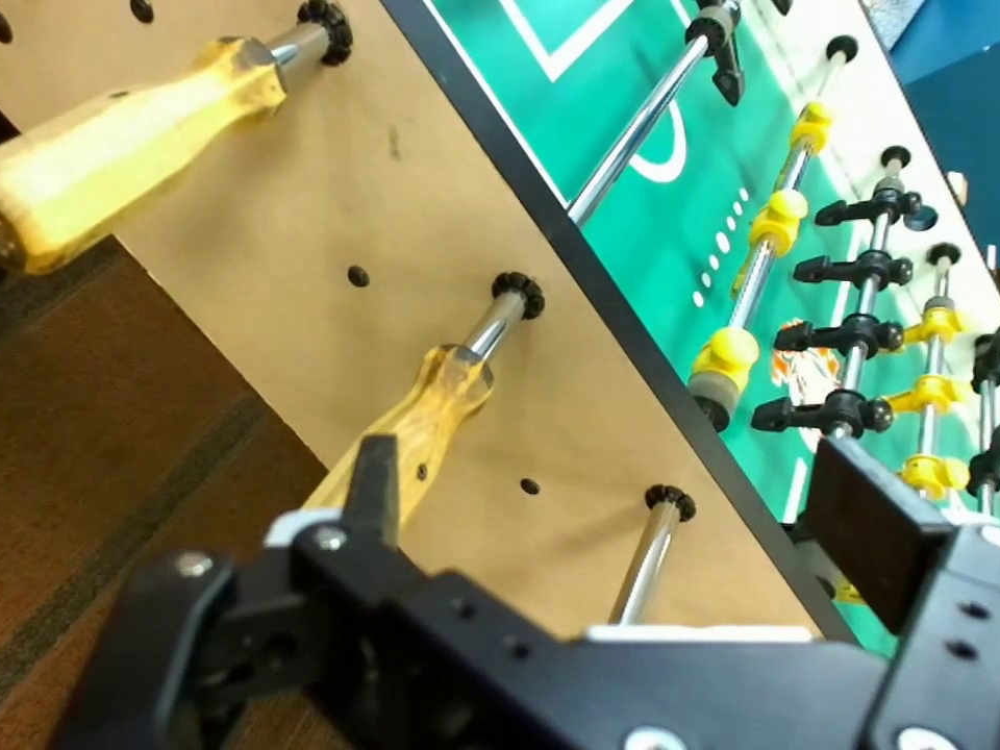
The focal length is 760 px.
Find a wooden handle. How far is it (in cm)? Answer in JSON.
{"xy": [52, 185], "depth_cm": 22.1}
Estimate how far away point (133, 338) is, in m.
1.122
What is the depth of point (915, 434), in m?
0.927
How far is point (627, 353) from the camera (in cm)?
38.5
